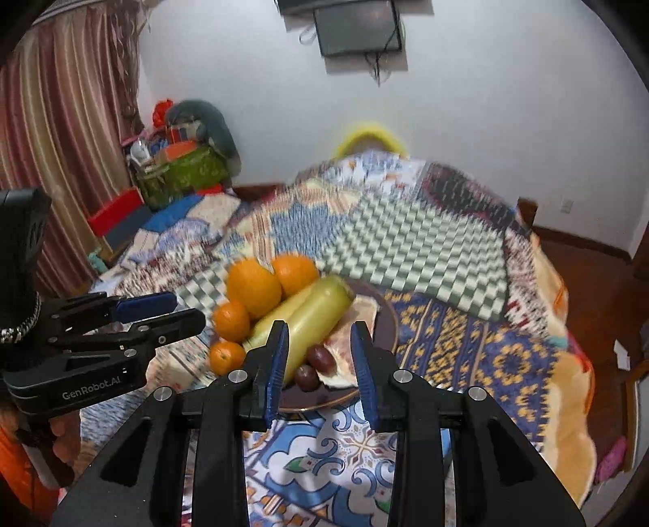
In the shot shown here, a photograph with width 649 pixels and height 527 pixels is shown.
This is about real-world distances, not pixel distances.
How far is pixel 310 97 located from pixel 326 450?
1.441m

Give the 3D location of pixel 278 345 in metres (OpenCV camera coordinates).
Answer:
(-0.016, 0.031, 0.098)

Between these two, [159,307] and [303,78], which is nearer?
[159,307]

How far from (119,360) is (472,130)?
4.651 ft

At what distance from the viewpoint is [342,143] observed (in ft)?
4.163

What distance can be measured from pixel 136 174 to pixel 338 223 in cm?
177.3

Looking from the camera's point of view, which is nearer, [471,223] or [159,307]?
[159,307]

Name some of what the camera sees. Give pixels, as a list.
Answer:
- pink slice (345, 345)

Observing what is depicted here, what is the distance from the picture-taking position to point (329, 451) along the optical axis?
156mm

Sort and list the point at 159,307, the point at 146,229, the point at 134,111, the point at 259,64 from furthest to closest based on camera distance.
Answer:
1. the point at 134,111
2. the point at 259,64
3. the point at 146,229
4. the point at 159,307

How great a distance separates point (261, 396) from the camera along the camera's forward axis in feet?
0.232

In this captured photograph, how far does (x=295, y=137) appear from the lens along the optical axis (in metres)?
1.329

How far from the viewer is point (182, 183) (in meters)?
1.296

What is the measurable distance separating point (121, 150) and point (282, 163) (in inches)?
48.62

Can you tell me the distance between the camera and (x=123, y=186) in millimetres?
1317

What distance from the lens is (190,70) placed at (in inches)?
45.13

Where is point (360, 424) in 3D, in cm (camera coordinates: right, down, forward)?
(3.5, 12.3, 17.0)

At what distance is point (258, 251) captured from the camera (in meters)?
0.374
